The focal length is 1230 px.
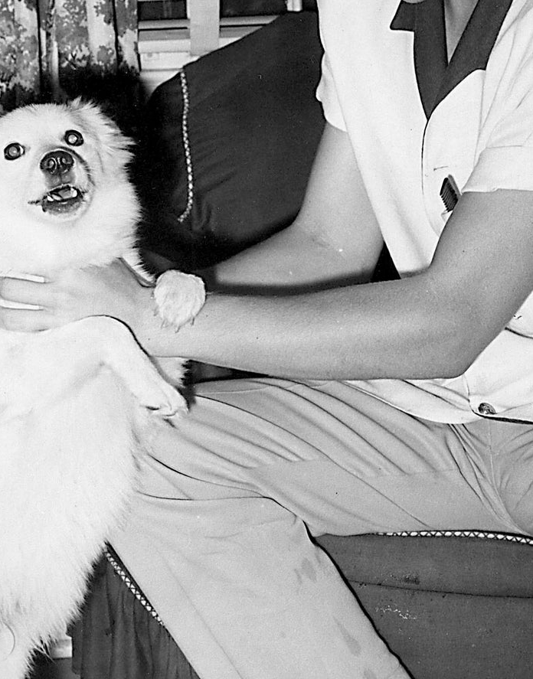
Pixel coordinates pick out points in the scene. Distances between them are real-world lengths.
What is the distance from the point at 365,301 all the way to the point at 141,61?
6.04 ft

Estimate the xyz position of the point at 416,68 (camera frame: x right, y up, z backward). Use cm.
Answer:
(21, 39, -174)

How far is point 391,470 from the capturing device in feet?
5.73

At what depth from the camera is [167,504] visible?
5.54ft

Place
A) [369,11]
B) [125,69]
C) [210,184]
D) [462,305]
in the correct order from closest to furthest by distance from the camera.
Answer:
[462,305], [369,11], [210,184], [125,69]

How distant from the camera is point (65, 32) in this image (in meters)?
2.86

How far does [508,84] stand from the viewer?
59.2 inches

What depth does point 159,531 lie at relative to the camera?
1.69 meters

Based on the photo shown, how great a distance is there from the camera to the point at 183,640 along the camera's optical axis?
1.67m

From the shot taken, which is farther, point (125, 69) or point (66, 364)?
point (125, 69)

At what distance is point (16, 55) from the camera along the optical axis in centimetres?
282

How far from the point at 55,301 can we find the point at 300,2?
1.91 meters

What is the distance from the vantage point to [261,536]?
1.67 meters

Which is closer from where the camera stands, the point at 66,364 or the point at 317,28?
the point at 66,364

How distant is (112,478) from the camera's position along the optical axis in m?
1.71

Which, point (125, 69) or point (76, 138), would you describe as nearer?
point (76, 138)

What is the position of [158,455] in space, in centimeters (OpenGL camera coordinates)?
(-15, -16, -173)

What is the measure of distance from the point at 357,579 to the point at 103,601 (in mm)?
417

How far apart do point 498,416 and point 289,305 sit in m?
0.37

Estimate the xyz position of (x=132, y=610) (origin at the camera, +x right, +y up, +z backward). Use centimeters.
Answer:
(-21, -42, -192)

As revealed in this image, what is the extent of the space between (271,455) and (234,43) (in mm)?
1095

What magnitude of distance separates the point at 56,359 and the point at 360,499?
475 millimetres

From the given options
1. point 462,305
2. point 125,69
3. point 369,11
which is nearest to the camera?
point 462,305
